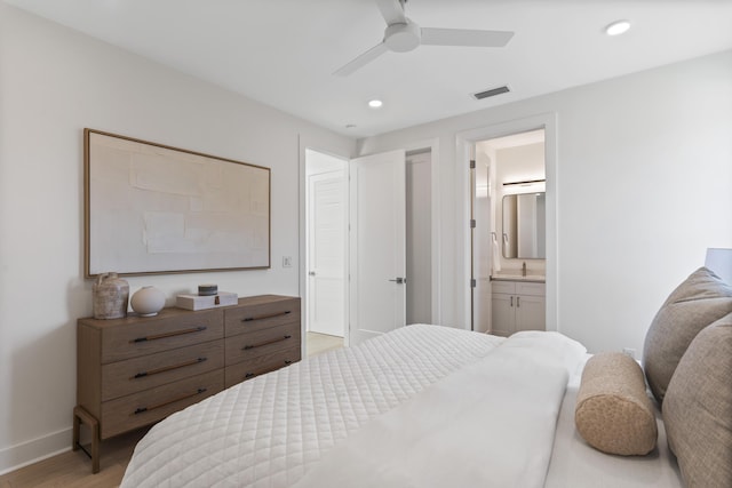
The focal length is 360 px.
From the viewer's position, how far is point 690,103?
2.49 meters

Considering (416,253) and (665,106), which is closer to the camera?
(665,106)

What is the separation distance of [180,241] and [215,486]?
2088 millimetres

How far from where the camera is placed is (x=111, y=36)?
7.25 ft

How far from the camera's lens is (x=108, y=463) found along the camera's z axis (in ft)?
6.56

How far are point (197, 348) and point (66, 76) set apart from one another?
180 cm

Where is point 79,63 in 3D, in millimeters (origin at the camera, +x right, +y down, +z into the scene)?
(-1726, -1089, 2170)

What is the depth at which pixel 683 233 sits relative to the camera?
2.51 m

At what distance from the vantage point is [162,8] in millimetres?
1947

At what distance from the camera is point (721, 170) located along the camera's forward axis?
2396 mm

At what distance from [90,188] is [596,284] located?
3.58 m

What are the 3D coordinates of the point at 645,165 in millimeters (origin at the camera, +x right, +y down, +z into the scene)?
(2044, -577, 2633)

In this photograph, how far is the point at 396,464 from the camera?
2.64 feet

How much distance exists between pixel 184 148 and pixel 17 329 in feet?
4.87

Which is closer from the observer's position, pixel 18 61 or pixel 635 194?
pixel 18 61

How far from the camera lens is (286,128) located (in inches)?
136

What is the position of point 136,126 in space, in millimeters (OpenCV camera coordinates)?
(-1532, -787, 2406)

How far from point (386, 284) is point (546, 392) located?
9.09 feet

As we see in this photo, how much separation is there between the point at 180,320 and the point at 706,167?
3.60 m

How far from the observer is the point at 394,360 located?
1.57m

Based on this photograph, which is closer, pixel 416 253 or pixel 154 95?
pixel 154 95

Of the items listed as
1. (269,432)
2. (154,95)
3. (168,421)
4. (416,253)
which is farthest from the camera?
(416,253)

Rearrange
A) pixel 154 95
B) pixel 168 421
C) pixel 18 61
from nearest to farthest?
pixel 168 421 < pixel 18 61 < pixel 154 95
